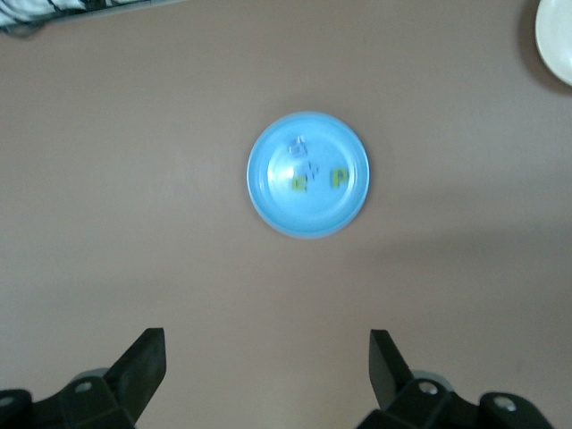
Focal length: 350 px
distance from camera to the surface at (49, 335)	0.675 meters.
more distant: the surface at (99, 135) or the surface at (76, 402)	The surface at (99, 135).
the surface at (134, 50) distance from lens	0.600 meters.
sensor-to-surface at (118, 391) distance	0.112 meters.
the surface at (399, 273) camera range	0.590 meters.
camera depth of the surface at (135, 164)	0.620 meters.
